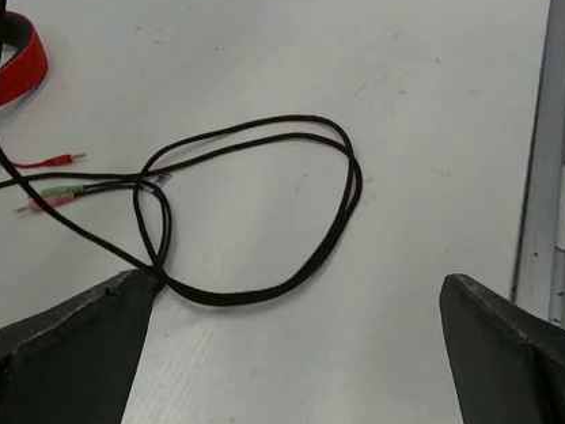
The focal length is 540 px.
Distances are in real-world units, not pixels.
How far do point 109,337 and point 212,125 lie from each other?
0.348m

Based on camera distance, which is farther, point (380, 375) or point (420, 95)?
point (420, 95)

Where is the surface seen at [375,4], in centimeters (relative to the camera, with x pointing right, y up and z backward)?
(9.4, 20.7, -53.3)

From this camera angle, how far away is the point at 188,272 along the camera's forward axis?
365mm

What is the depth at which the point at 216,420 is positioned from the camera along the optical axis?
0.297 m

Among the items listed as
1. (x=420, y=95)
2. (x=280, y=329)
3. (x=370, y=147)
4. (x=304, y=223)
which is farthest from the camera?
(x=420, y=95)

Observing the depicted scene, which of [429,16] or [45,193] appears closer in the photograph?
[45,193]

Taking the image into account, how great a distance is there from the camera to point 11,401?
87 mm

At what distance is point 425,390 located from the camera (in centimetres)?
28.4

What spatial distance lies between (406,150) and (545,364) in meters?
0.331

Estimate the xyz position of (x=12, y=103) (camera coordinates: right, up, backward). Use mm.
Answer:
(-261, 105, -532)

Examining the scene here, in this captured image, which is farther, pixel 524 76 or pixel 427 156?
pixel 524 76

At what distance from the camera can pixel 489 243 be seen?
335 mm

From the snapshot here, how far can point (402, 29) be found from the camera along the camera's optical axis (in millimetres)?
499

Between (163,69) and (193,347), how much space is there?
0.301 metres

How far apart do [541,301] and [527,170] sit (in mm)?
106

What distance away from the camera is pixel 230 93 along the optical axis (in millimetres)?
483

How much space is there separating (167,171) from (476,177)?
0.776 feet

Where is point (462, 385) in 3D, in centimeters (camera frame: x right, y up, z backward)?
(4.4, -4.2, -12.6)

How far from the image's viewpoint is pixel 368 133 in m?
0.418

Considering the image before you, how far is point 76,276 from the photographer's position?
0.380m

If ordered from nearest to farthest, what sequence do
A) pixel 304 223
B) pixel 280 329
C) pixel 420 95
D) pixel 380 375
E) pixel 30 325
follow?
pixel 30 325 < pixel 380 375 < pixel 280 329 < pixel 304 223 < pixel 420 95

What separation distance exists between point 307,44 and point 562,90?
23.0 cm
